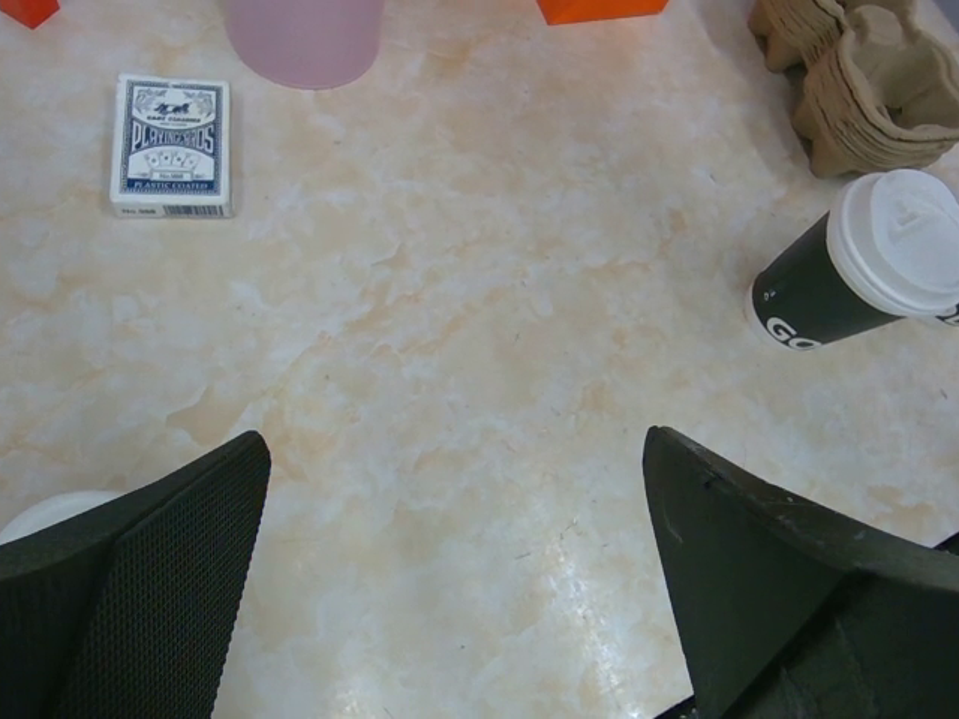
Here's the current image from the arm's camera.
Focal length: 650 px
[INFO] the white lid at column 905, row 253 forward offset from the fingertips along the tool axis: 0.191 metres.
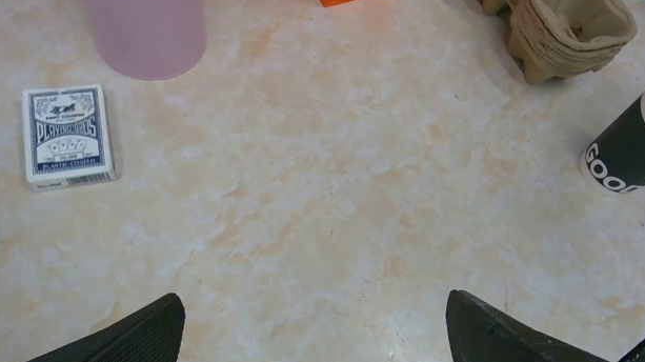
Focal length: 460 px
[INFO] the cup at column 147, row 22 forward offset from the fingertips along the tool axis: 0.304 metres.
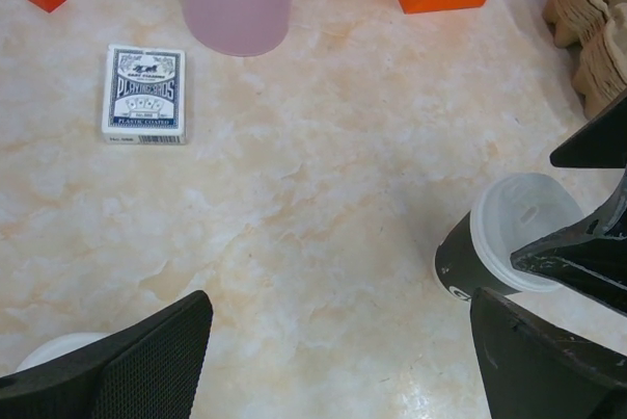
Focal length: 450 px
[INFO] the cup at column 237, row 20 forward offset from the fingertips along the tool axis: 0.334 metres.
